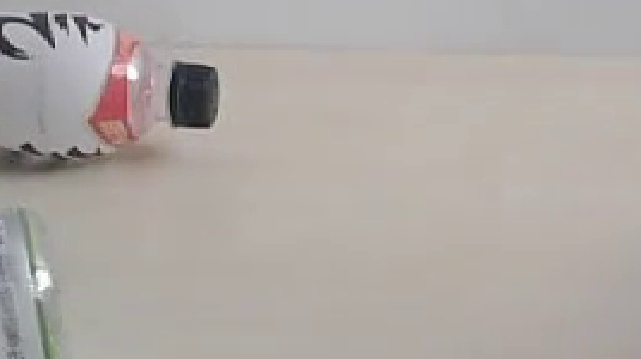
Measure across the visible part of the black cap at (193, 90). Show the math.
True size: about 2.8 cm
Edges: (190, 125), (196, 65)
Size in the image = sqrt((196 - 190)^2 + (125 - 65)^2) = 60 px
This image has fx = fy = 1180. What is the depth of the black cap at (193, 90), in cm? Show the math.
Distance = focal length * true size / size in the image = 1180 * 2.8 / 60 = 55.1 cm
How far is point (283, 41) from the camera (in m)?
0.690
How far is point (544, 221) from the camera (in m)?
0.537
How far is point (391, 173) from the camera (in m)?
0.568
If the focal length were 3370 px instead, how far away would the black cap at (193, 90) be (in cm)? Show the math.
Distance = focal length * true size / size in the image = 3370 * 2.8 / 60 = 157.3 cm
